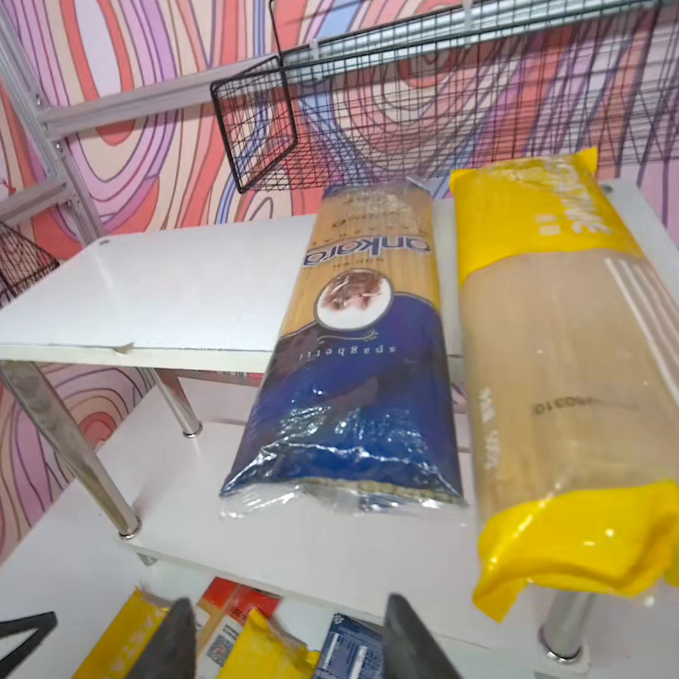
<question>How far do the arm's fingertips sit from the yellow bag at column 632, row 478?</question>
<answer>3.6 in</answer>
